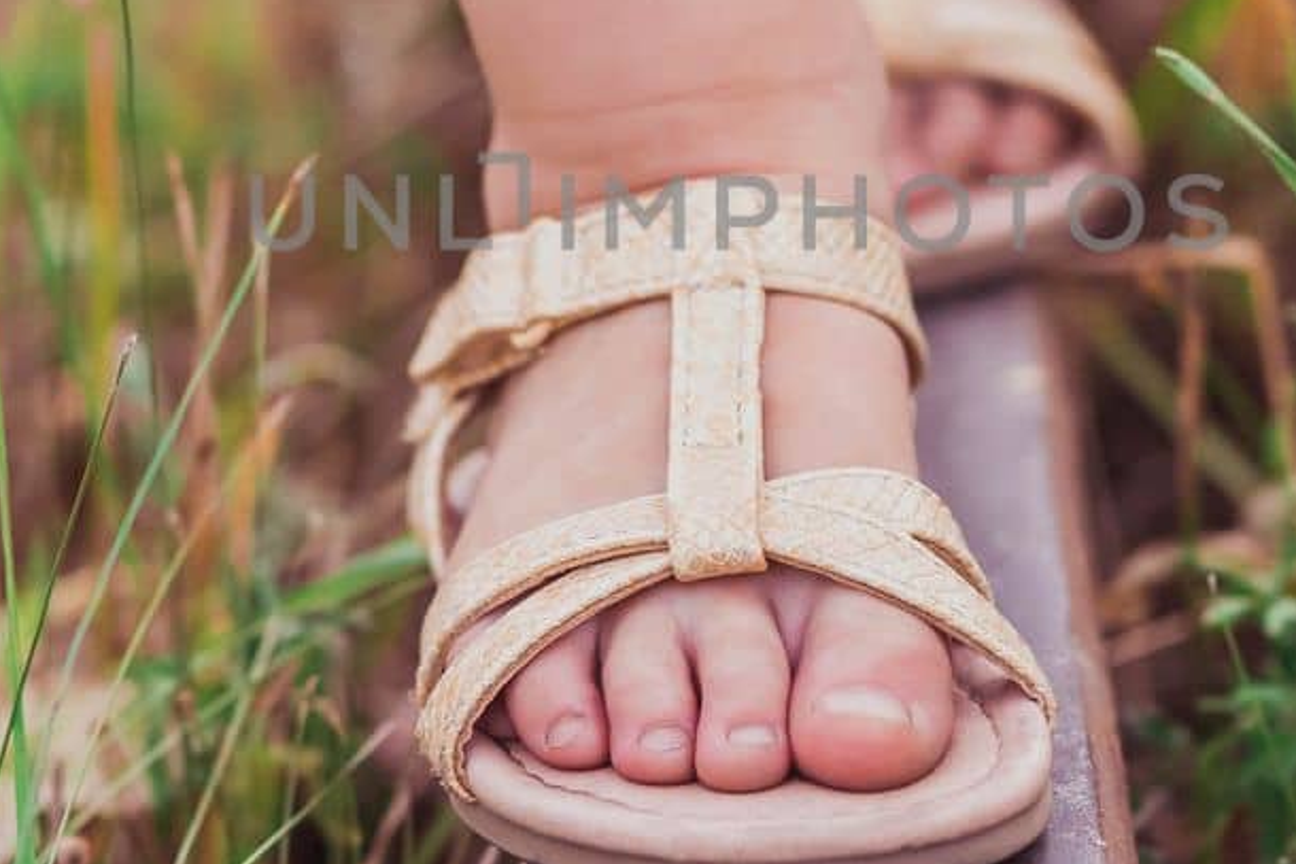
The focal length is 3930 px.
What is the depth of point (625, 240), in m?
0.418
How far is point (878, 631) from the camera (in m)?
0.381
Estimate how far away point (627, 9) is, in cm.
41.2
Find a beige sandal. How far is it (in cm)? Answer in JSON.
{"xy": [706, 542], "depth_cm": 38.7}
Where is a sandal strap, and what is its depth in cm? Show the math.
Location: (640, 559)
Endpoints: (430, 633), (961, 546)
Size in pixels = sqrt((961 - 430)^2 + (633 - 546)^2) = 538 px
True size ≈ 5.3 cm
Distance from the camera = focal length * true size / size in pixels = 3930 * 5.3 / 538 = 38.7 cm
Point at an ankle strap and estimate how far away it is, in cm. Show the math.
Location: (708, 332)
Endpoints: (417, 406), (906, 264)
Size in pixels = sqrt((906 - 417)^2 + (406 - 264)^2) = 509 px
True size ≈ 5.4 cm
Distance from the camera = focal length * true size / size in pixels = 3930 * 5.4 / 509 = 41.7 cm
